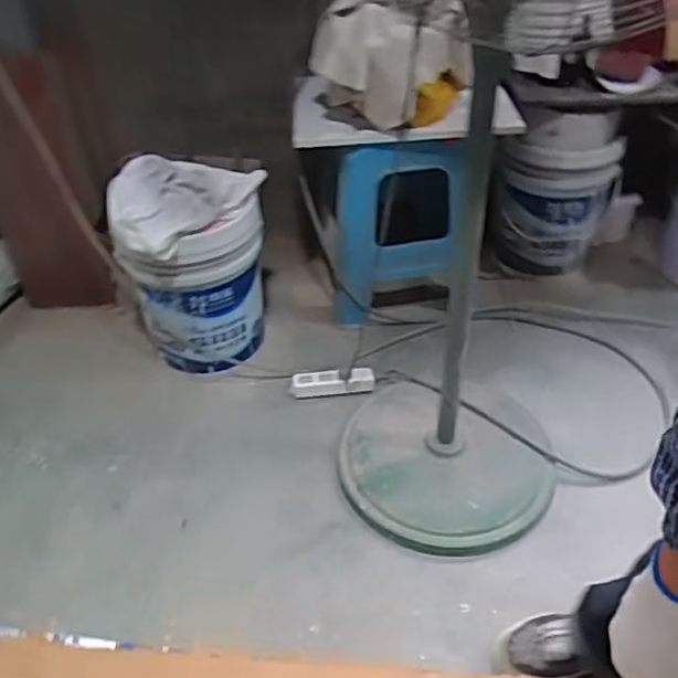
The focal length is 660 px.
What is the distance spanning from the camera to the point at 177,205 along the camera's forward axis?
113.9 centimetres

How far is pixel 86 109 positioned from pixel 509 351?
41.56 inches

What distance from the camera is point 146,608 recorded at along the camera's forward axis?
105.1 cm

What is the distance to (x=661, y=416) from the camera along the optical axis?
4.314 feet

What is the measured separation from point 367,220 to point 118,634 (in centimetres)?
85.6

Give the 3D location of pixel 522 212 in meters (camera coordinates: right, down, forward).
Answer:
(0.397, -0.273, 1.430)

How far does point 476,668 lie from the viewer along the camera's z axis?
1024mm

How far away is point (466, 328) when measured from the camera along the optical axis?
4.927 ft

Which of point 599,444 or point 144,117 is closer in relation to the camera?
point 599,444

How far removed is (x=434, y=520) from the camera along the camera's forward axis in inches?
45.45

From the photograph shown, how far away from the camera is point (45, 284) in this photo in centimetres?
144.9

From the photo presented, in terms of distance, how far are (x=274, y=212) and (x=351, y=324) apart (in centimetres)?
33.9

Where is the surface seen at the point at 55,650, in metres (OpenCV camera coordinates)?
(-0.379, 0.418, 0.887)

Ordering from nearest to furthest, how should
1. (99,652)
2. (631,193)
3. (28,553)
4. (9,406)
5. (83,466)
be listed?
1. (99,652)
2. (28,553)
3. (83,466)
4. (9,406)
5. (631,193)

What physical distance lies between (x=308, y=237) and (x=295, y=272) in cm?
12.0

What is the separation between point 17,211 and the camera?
128.1cm

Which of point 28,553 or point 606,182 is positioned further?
point 606,182

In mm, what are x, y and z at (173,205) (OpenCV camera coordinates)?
(-284, -229, 1138)

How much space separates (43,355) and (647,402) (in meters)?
1.277

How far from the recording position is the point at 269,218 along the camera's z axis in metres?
1.599

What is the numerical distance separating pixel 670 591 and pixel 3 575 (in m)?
1.044

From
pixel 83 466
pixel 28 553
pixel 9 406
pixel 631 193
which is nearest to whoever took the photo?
pixel 28 553

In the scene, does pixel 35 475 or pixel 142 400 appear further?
pixel 142 400
